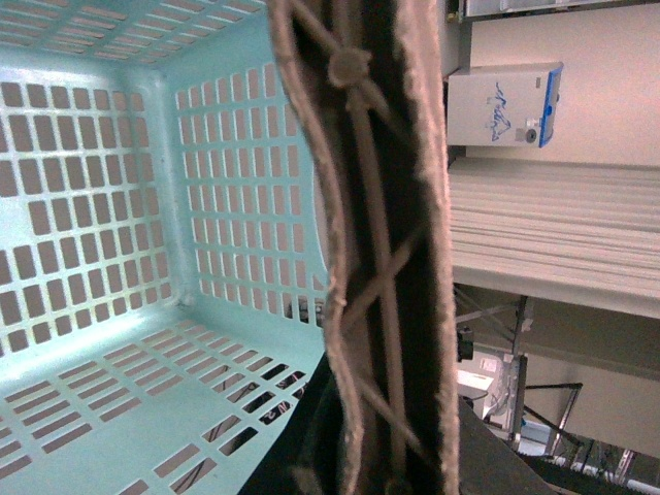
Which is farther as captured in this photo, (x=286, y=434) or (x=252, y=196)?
(x=252, y=196)

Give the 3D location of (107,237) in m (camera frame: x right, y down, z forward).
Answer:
(-0.170, -0.012, 0.314)

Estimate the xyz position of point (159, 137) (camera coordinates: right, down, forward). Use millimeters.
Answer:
(-135, -92, 326)

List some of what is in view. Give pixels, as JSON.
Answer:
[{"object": "brown handle", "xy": [382, 237]}]

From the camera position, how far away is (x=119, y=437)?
0.242 metres

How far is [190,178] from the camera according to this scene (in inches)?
13.09

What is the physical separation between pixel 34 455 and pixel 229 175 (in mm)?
210

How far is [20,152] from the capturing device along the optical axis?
0.860 feet

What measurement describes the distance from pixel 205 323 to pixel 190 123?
166mm

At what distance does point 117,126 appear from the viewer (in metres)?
0.304

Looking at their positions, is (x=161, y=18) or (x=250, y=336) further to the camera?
(x=250, y=336)

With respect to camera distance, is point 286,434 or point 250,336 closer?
point 286,434

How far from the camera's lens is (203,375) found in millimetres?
296

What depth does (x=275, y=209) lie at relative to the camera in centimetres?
29.6

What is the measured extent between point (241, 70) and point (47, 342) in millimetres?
236

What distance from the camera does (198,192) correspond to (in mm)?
332

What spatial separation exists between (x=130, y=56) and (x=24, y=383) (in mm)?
236

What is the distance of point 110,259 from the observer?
0.319 meters
